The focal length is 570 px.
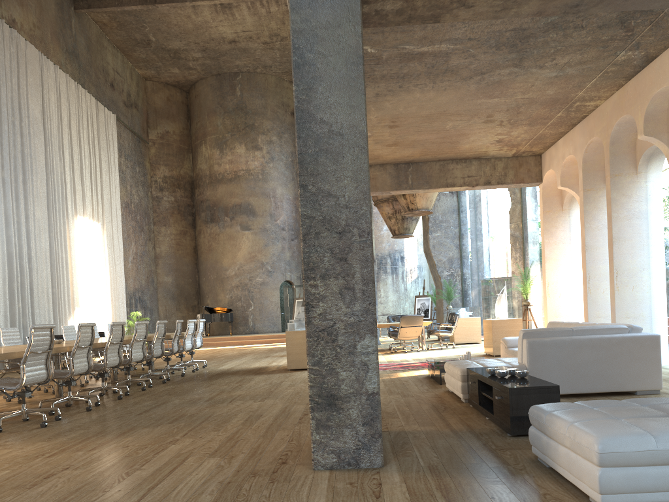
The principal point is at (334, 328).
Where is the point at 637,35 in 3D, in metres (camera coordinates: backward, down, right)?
(-6.27, -3.20, 3.31)

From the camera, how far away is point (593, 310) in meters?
9.25

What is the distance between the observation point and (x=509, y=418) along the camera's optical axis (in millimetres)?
4247

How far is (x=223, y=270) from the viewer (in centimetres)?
2496

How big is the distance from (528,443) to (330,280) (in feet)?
5.99

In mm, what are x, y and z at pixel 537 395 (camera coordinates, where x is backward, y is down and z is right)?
(-4210, 492, 1487)

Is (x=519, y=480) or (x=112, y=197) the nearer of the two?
(x=519, y=480)

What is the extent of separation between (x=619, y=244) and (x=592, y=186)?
4.67ft

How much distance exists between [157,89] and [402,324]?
60.2ft

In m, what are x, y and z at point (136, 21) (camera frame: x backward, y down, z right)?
(-20.04, -10.72, -6.90)

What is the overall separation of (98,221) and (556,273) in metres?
14.8

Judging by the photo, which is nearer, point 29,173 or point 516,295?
point 29,173

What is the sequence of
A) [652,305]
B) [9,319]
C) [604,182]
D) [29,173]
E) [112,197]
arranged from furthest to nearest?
[652,305] > [112,197] > [29,173] > [9,319] > [604,182]

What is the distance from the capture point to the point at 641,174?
822 centimetres

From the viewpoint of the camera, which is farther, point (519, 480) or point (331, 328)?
point (331, 328)

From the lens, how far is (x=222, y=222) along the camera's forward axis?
24.9 meters

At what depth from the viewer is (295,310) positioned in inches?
2056

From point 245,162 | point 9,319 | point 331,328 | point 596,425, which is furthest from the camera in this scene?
point 245,162

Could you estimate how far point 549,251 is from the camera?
439 inches

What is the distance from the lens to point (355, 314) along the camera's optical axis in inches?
140

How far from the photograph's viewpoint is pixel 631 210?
8.25 metres

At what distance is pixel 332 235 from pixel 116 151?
20038 millimetres

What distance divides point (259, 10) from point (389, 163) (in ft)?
39.9
